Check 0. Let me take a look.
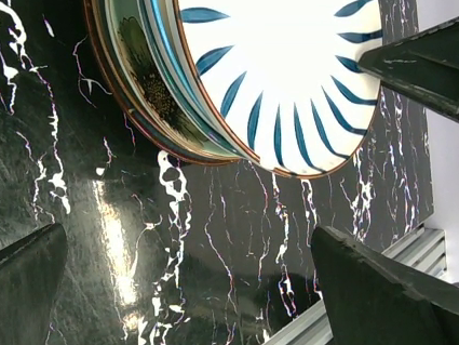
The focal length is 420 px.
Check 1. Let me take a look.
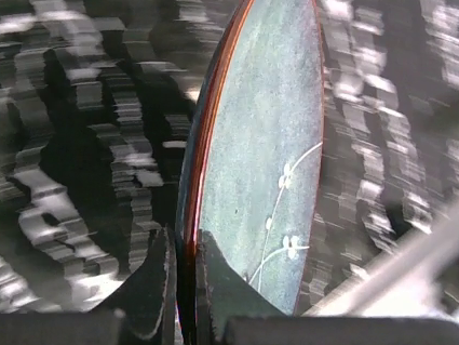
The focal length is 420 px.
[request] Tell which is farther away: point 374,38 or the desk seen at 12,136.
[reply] Point 374,38 is the farther one.
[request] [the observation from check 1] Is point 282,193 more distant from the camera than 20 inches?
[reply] no
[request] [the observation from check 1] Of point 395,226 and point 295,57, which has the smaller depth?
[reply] Point 295,57 is nearer the lens.
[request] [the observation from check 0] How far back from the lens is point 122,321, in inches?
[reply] Close to 11.4 inches.
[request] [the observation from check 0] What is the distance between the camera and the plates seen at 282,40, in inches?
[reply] Estimated at 11.1 inches.
